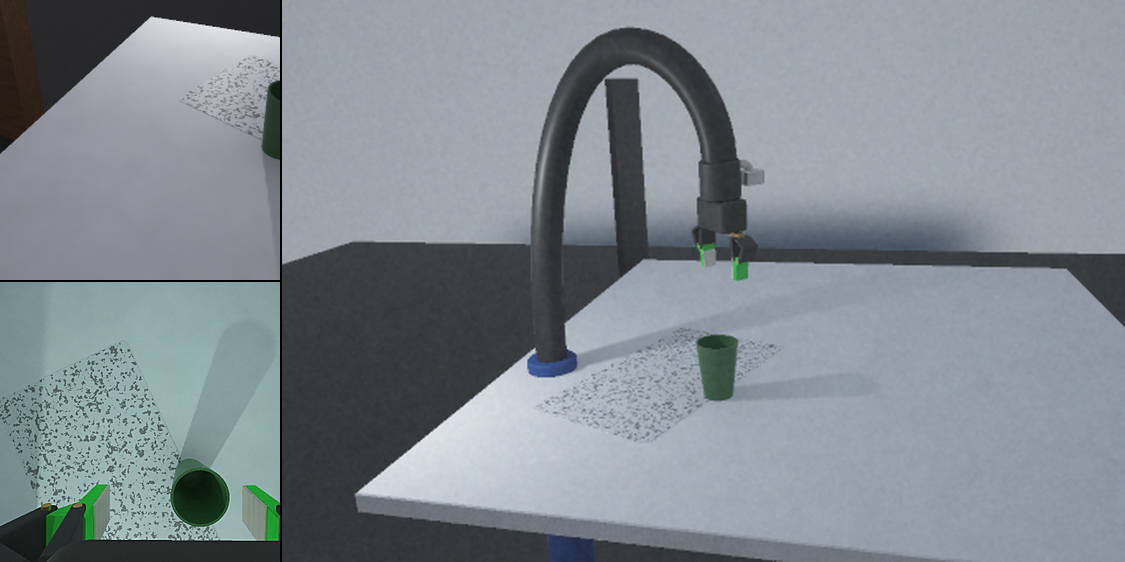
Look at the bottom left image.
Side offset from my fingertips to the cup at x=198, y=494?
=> 1.8 inches to the right
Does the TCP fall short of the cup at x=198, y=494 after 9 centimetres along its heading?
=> yes
